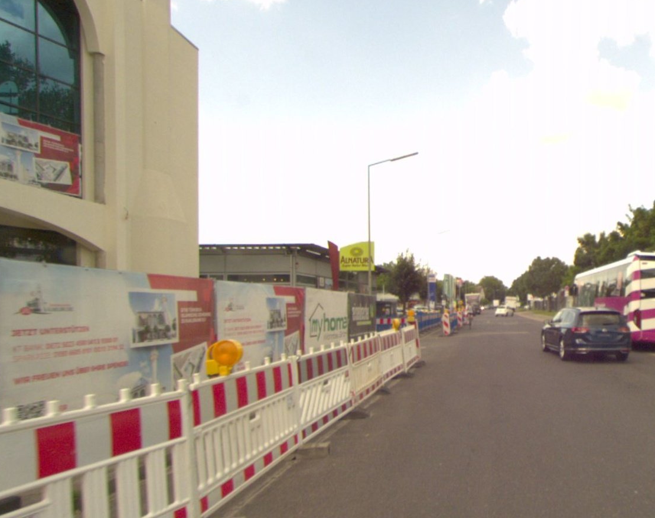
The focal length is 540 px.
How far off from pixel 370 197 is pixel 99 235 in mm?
12053

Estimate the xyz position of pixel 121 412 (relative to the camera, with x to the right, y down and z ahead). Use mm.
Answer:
(-1970, 1605, 6362)

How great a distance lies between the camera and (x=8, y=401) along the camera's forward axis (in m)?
5.15

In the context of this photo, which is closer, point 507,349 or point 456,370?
point 456,370

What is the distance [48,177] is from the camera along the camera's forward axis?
58.7 ft

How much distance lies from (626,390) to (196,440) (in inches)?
308

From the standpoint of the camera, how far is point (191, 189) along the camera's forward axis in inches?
937

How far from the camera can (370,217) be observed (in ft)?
87.0

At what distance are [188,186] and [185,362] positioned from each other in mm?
16760

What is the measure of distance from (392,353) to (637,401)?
515cm

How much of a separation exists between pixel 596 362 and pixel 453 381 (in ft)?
15.5

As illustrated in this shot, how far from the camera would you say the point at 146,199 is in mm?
20667

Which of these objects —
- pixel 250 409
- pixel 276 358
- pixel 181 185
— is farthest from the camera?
pixel 181 185

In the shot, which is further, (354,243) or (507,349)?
(354,243)

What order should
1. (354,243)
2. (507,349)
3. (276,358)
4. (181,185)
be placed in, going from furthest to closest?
1. (354,243)
2. (181,185)
3. (507,349)
4. (276,358)

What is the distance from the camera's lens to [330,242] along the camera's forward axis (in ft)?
107

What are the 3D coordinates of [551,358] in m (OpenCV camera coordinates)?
(6.52, 2.88, 14.63)

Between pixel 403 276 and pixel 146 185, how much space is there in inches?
1261

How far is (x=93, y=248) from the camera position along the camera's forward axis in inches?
708

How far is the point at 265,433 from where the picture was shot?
5.34 metres

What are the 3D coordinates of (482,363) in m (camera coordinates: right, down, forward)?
(4.26, 2.90, 14.30)

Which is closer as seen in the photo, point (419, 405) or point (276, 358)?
point (419, 405)

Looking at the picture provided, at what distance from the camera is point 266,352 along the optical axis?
9798 millimetres
